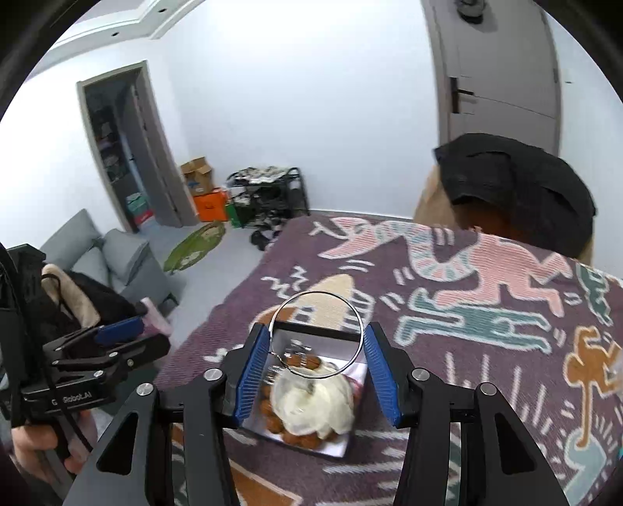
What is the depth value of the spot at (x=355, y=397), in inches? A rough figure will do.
8 in.
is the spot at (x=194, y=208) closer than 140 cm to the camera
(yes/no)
no
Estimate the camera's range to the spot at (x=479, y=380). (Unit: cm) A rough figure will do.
Looks like 19 cm.
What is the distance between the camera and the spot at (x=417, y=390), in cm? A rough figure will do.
7 cm or so.
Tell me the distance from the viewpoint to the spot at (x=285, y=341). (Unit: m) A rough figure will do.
0.25 m from the camera.
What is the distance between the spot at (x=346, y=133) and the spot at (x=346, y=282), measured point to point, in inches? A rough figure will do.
56 in or so.
